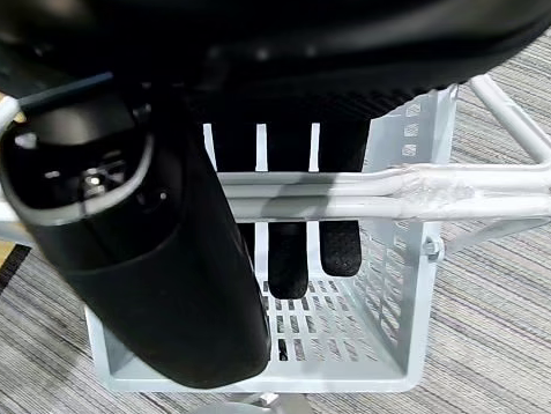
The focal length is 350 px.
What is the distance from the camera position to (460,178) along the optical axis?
10.4cm

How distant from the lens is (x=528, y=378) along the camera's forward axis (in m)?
0.545

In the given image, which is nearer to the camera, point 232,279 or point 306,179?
point 232,279

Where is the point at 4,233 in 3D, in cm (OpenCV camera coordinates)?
(-10.5, 1.0, 12.9)

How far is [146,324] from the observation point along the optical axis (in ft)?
0.200

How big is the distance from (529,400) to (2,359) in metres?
0.922

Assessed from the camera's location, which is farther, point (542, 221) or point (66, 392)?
point (66, 392)

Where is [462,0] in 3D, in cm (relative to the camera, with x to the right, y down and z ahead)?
(2.4, -2.6, 4.8)

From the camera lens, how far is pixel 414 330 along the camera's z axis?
28.1 centimetres

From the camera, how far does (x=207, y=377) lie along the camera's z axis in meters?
0.076

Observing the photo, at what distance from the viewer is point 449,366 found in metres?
0.559

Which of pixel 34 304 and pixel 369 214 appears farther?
pixel 34 304

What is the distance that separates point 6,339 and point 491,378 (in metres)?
0.868

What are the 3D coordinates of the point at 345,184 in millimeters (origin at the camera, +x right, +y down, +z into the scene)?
(20, -6, 103)

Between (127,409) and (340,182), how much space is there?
0.657 meters

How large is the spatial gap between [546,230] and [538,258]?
53 millimetres

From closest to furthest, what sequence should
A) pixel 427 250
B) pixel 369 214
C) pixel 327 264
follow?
pixel 369 214, pixel 327 264, pixel 427 250

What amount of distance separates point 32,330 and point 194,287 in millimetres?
764

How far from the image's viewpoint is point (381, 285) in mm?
332

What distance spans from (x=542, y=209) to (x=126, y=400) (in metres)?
0.675

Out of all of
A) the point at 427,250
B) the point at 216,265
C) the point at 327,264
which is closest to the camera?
the point at 216,265

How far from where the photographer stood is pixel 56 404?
0.587 metres

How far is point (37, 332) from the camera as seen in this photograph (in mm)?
631
